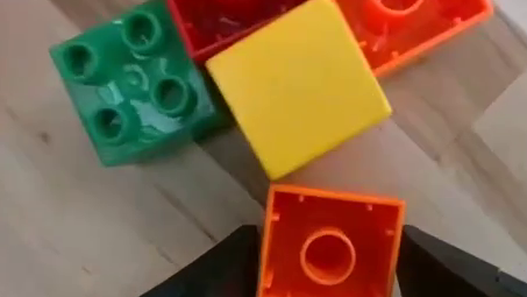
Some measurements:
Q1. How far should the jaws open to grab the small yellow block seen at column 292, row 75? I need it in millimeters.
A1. Approximately 30 millimeters

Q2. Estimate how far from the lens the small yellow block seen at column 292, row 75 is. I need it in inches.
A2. Approximately 3.1 inches

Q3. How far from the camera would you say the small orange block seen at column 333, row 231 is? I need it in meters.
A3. Approximately 0.091 meters

